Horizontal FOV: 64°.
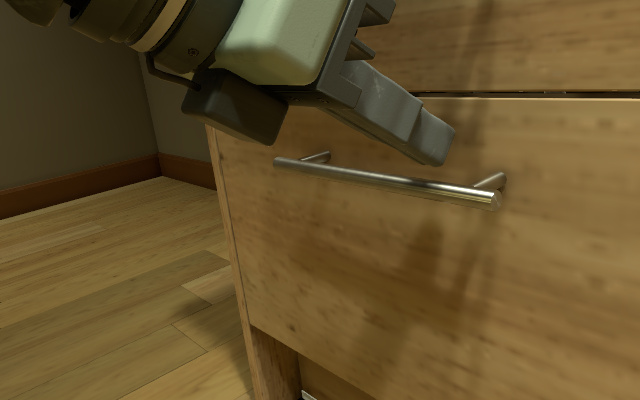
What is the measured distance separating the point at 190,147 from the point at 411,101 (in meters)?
1.757

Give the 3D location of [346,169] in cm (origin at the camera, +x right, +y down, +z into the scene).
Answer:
(1.9, -2.1, 36.1)

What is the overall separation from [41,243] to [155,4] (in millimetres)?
1550

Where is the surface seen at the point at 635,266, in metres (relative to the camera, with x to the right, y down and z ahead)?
(0.167, 0.035, 0.271)

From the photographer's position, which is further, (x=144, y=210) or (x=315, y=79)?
(x=144, y=210)

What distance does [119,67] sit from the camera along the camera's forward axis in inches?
79.14

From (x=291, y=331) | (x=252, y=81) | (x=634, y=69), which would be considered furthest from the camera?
(x=291, y=331)

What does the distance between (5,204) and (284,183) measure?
1702 millimetres

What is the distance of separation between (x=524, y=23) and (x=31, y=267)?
54.85 inches

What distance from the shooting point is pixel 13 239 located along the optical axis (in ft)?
5.187

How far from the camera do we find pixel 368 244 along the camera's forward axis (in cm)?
42.8

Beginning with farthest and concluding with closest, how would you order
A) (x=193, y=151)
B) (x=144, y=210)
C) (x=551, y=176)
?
1. (x=193, y=151)
2. (x=144, y=210)
3. (x=551, y=176)

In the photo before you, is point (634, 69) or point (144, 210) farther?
point (144, 210)

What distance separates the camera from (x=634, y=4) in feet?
0.782

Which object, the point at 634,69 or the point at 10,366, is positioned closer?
the point at 634,69

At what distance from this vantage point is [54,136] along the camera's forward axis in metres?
1.896

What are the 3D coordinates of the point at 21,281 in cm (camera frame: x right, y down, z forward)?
(-73.0, 19.9, 125.5)

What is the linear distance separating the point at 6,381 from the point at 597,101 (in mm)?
954

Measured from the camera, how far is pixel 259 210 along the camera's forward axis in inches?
21.49

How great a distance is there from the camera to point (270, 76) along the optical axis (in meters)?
0.191

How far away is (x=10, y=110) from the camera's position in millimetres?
1791

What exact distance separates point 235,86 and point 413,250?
227 millimetres

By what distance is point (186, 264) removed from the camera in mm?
1236
